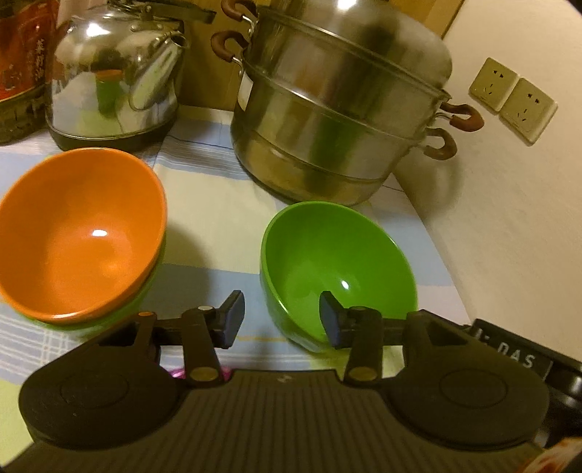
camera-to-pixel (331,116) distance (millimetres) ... 272
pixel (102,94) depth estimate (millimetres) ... 254
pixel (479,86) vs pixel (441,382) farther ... pixel (479,86)
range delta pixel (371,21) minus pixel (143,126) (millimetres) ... -111
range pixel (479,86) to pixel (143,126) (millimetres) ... 556
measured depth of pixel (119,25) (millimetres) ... 211
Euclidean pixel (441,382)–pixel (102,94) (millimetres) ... 395
